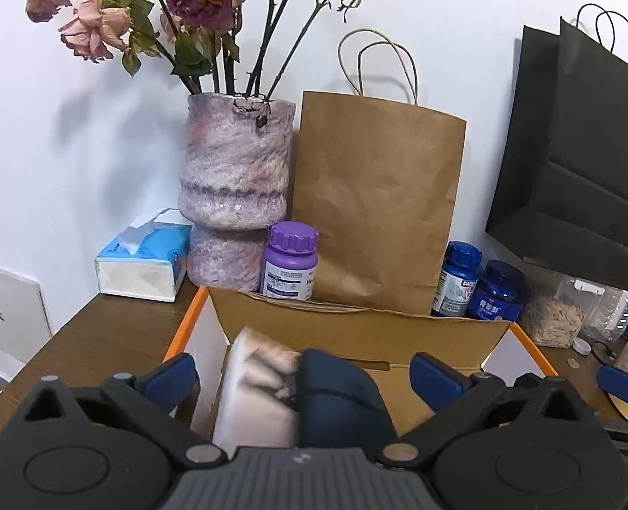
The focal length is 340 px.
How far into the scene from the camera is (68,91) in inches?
16.32

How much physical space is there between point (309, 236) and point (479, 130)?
0.286m

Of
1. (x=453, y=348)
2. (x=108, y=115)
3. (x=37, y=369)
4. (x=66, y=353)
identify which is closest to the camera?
(x=37, y=369)

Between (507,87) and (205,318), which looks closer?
(205,318)

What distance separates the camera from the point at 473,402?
0.076 m

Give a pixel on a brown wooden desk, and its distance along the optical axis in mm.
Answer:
[93, 346], 276 mm

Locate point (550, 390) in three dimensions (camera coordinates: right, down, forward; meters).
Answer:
(0.069, 0.038, 0.074)

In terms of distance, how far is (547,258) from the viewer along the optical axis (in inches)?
13.62

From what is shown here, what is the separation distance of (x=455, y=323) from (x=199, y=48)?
1.271ft

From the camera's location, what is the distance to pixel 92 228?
1.681 ft

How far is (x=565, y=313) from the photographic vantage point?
15.10 inches

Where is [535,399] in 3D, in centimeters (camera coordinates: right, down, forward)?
(6.1, 3.8, 7.1)

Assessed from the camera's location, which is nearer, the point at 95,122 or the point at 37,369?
the point at 37,369

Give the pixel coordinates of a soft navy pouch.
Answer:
(336, 404)

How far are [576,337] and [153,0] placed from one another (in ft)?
2.791

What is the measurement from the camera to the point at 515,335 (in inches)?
12.04

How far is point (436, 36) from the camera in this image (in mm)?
361

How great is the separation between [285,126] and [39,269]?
63.0cm

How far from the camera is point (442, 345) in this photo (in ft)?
1.066
